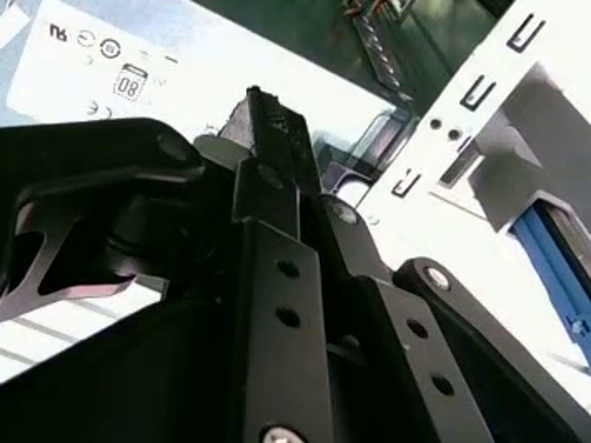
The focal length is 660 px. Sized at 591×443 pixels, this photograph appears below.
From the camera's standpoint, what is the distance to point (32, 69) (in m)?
0.205

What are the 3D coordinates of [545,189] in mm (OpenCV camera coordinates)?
(139, -19, 386)

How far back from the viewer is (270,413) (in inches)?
2.65

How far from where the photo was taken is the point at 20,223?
3.36 inches

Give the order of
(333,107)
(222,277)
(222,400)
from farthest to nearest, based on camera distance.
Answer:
(333,107), (222,277), (222,400)

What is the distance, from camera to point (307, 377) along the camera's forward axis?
0.075 m

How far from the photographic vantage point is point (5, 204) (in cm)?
8.1

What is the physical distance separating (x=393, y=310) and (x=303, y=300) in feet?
0.051

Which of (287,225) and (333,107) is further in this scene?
(333,107)

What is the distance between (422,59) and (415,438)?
0.689 feet

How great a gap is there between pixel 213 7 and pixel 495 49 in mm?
86

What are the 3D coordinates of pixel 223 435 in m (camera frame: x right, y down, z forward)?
(-0.007, 0.021, 0.065)

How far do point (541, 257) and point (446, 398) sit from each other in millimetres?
307

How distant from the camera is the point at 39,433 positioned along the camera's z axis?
0.204 feet

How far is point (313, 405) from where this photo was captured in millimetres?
72

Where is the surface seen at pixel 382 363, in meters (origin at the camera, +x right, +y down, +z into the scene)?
(0.011, 0.019, 0.090)

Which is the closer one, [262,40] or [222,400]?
[222,400]

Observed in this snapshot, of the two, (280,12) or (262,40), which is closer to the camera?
(262,40)

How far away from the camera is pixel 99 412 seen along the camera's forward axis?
6.8 cm

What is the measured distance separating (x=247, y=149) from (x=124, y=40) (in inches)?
3.57

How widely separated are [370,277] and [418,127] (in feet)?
0.371

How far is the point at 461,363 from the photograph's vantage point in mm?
109

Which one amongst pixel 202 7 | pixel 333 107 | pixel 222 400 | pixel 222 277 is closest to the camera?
pixel 222 400
